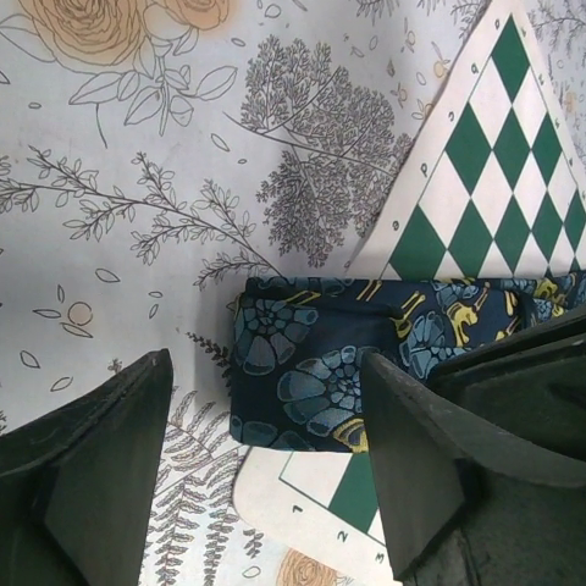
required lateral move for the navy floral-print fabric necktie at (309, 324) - Right.
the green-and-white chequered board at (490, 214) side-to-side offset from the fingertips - Right 0.13 m.
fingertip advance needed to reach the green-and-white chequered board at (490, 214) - 0.16 m.
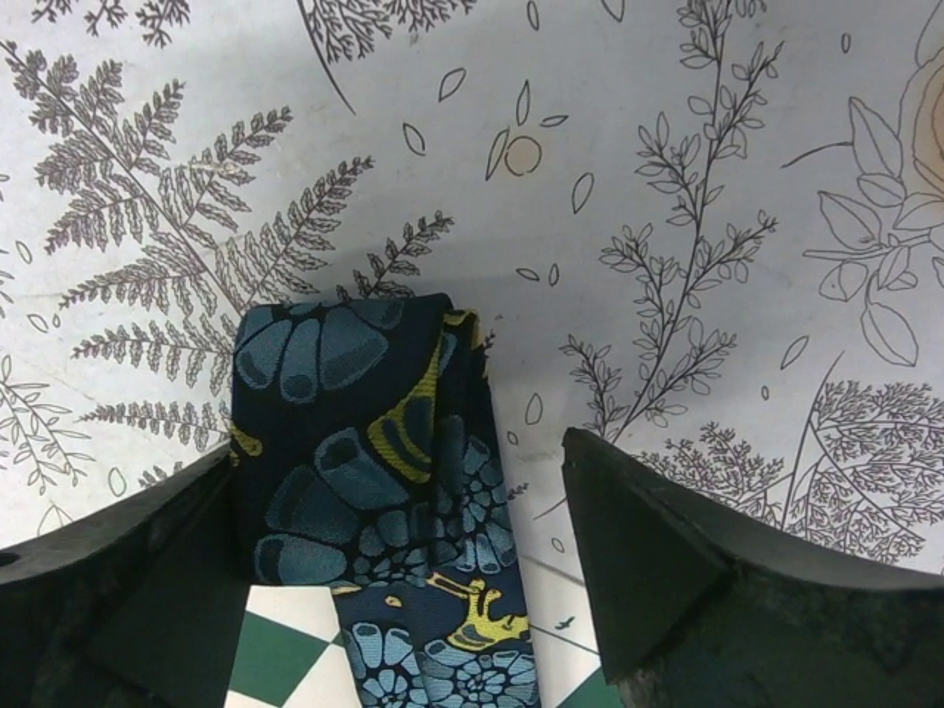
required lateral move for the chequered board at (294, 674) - Left.
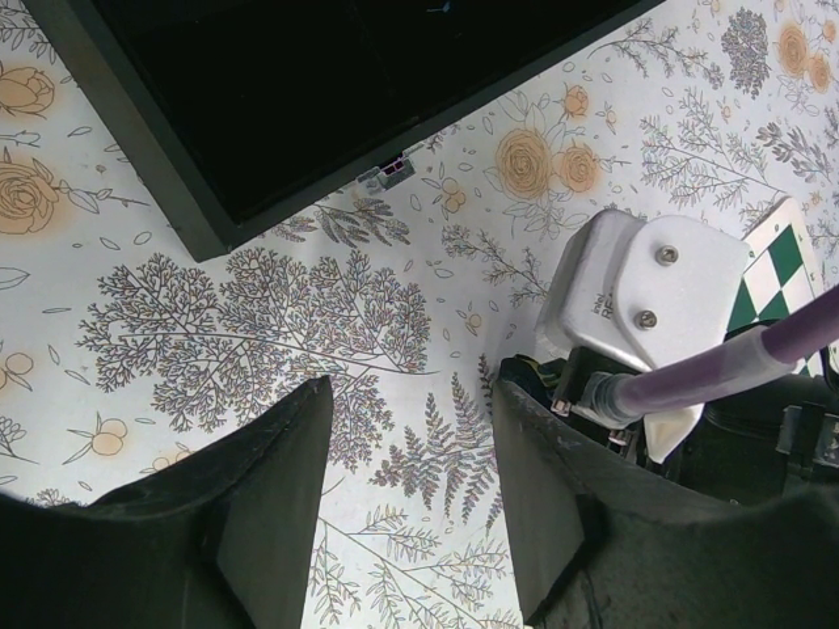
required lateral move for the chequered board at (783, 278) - Right.
